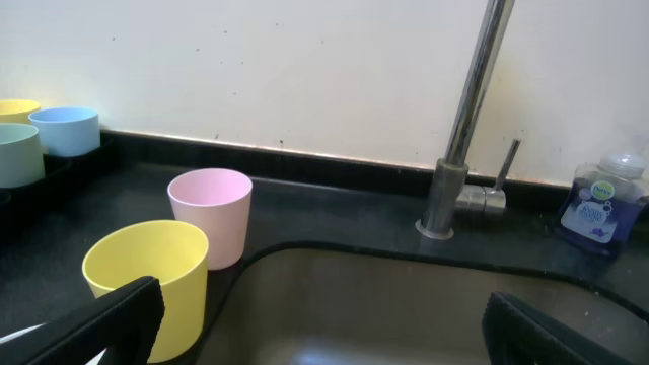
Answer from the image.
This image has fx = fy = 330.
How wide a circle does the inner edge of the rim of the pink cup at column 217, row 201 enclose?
about 3 inches
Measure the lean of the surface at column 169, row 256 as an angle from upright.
about 12 deg
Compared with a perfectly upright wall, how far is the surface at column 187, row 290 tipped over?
about 6 deg
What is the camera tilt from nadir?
about 64 deg
